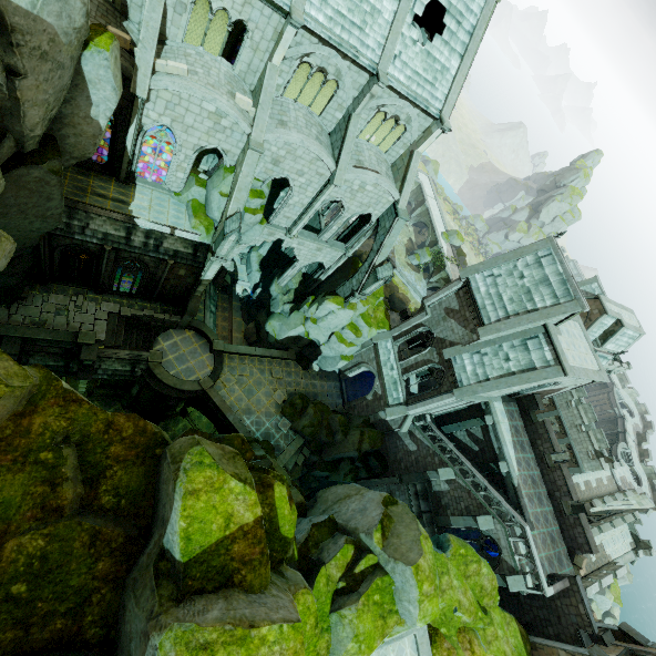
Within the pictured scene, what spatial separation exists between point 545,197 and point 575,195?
5506mm

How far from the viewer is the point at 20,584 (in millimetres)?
7796

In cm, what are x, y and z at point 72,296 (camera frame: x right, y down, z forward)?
(-1760, -220, 2390)

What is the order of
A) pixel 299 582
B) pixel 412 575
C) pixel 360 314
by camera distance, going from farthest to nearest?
pixel 360 314 → pixel 412 575 → pixel 299 582

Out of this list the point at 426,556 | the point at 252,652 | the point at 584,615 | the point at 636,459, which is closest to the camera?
the point at 252,652

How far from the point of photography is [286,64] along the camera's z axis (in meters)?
20.1

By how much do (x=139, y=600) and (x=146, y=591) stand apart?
0.23 meters

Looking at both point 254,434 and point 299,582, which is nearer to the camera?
point 299,582

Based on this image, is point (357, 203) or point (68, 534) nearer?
point (68, 534)

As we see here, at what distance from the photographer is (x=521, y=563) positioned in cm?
2213

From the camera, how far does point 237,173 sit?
68.2 ft

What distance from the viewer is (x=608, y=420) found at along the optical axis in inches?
2641

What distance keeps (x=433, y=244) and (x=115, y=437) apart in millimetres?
60183

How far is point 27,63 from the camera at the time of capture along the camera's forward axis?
34.0ft

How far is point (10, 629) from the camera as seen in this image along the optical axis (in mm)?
7414

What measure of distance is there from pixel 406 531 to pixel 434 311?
17.4 metres

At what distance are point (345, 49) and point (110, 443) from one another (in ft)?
73.1

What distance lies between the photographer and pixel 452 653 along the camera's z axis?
673 inches

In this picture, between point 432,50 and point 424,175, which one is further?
point 424,175

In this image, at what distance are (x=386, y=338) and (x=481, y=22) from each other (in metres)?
23.1

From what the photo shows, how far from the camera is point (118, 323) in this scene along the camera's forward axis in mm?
25259

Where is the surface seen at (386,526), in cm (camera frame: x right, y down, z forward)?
(259, 893, 1617)

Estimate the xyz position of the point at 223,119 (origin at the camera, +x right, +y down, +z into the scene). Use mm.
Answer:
(-5705, -11355, 18934)
